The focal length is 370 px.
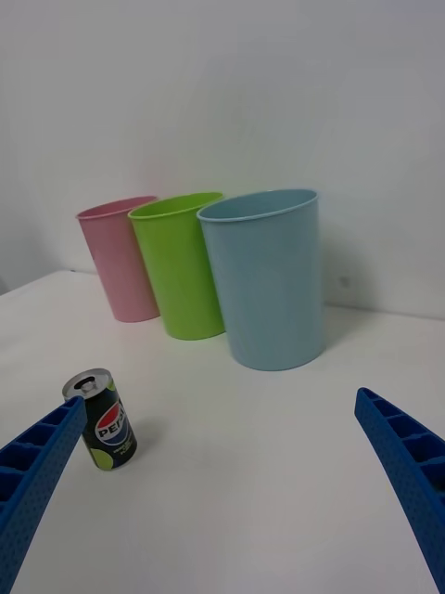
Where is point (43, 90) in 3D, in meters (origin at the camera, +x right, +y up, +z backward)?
(-0.424, 0.505, -0.869)

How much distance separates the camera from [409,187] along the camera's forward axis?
50.1cm

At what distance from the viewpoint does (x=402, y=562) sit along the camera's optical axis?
0.892 ft

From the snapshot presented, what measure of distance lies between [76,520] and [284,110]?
23.51 inches

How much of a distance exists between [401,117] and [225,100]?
280mm

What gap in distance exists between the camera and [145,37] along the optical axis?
642 mm

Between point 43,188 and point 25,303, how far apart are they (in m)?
0.35

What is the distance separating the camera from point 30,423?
506mm

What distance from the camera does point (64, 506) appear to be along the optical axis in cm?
37.2

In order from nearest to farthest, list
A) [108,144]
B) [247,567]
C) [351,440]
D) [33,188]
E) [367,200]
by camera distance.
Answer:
[247,567]
[351,440]
[367,200]
[108,144]
[33,188]

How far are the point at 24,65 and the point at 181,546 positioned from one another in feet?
3.45

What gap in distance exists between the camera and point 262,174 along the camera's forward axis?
0.62 meters

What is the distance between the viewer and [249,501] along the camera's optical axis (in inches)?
13.38

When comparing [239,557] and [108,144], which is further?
[108,144]

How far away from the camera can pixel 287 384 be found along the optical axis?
48.1 cm

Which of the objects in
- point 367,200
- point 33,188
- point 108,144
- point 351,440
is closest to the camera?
point 351,440

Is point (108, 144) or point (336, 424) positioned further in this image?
point (108, 144)

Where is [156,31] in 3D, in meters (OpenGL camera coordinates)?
(-0.108, 0.466, -0.625)

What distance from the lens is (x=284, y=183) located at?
60.8cm

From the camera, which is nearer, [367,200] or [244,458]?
[244,458]

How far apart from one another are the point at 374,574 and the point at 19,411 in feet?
1.61

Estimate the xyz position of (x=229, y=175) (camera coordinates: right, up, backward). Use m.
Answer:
(0.020, 0.226, -0.664)

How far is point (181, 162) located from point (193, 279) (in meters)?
0.27
